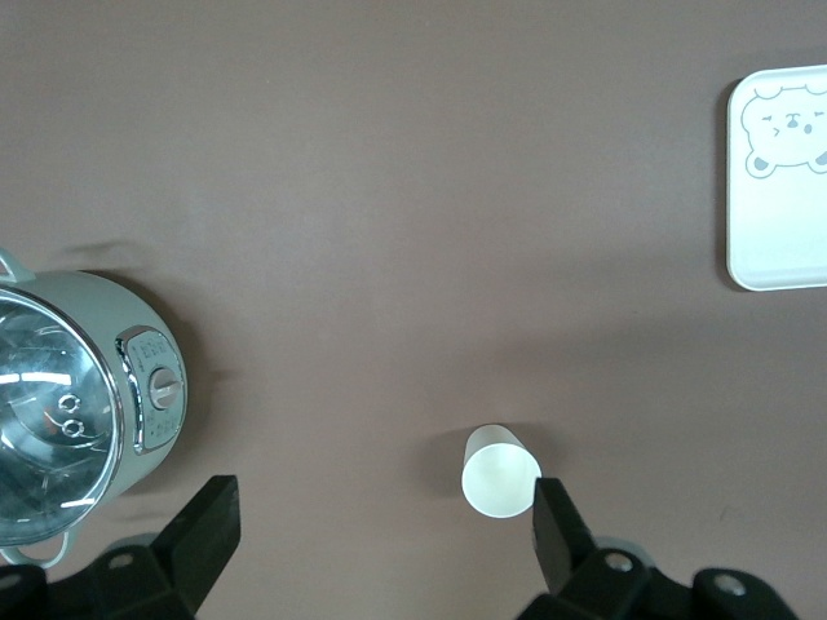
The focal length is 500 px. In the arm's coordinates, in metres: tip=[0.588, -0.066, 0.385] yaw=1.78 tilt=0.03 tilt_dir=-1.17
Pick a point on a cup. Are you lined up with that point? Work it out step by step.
Cup: pixel (500, 474)
Spot straight below the gripper: (420, 338)
Offset right in the image: about 0.078 m
Offset up in the image: about -0.123 m
Image right, in the arm's axes = (cos(yaw), sin(yaw)) = (cos(1.78), sin(1.78)) = (-0.208, 0.978)
Image up, in the arm's axes = (-sin(yaw), cos(yaw)) = (-0.978, -0.208)
Move = offset right * image right + offset up * image up = 0.078 * (-0.208, 0.978) + (-0.123) * (-0.978, -0.208) = (0.104, 0.102) m
Goal = tip + move = (0.588, -0.066) + (0.104, 0.102) = (0.692, 0.036) m
Distance to move = sqrt(0.104^2 + 0.102^2) = 0.146 m
Lined up (within 0.02 m)? 0.146 >= 0.02, so no
